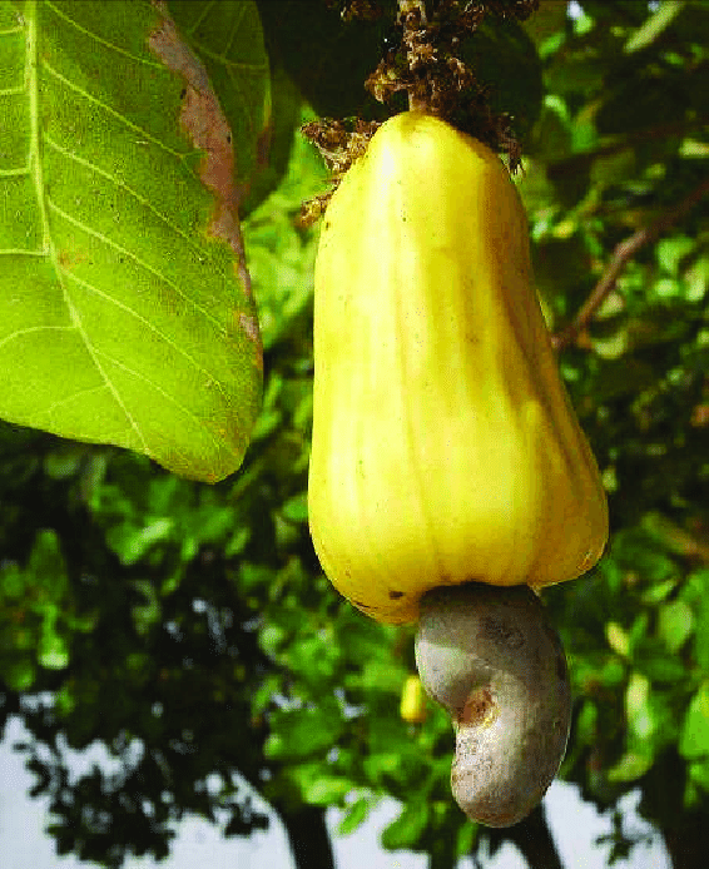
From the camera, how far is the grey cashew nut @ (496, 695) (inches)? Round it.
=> 12 inches
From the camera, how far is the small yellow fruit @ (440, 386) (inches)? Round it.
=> 12 inches
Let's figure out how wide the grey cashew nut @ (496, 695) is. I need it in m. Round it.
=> 0.02 meters
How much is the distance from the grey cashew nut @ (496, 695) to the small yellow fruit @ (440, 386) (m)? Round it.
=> 0.05 meters
